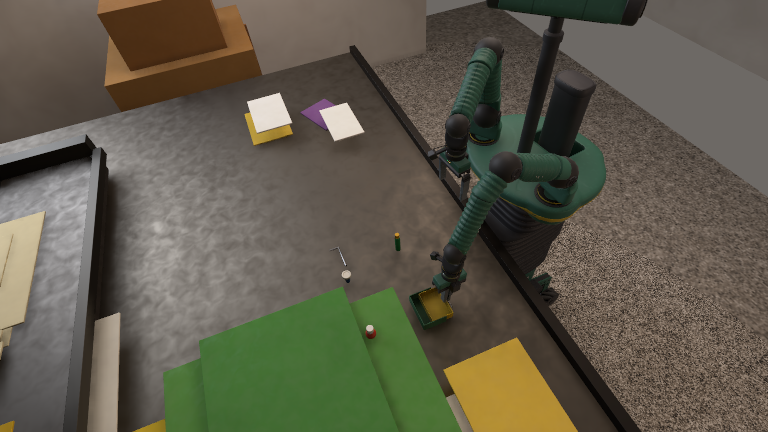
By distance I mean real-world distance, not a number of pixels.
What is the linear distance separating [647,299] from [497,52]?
1.86 meters

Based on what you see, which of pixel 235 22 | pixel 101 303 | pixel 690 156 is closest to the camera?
pixel 101 303

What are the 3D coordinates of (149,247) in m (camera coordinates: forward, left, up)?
(1.806, 1.027, -0.138)

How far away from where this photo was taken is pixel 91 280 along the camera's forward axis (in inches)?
61.24

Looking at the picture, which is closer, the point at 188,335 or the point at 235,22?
the point at 188,335

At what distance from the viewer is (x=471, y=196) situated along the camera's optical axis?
48.02 inches

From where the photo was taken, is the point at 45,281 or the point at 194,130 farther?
the point at 194,130

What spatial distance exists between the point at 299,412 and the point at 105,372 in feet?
2.30

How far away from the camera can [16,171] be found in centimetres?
197.5

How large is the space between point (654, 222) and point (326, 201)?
2.20 metres

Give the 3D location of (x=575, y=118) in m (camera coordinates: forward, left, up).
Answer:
(1.482, -0.688, 0.350)

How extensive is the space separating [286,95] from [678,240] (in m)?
2.61

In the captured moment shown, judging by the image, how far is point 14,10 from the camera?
2833mm

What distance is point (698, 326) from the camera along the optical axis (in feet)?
7.38

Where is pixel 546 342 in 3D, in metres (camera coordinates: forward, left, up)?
(1.418, -0.559, -0.435)

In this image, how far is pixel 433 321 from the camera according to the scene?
57.21 inches

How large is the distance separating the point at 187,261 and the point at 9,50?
2637 mm

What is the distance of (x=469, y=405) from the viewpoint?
4.115 ft

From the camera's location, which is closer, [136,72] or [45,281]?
[45,281]

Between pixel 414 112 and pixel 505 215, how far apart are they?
2142 millimetres

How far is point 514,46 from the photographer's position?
167.48 inches

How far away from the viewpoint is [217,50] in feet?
8.68

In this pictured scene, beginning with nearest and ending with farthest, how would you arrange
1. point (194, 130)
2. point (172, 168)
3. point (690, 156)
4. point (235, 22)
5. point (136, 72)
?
point (172, 168)
point (194, 130)
point (136, 72)
point (235, 22)
point (690, 156)
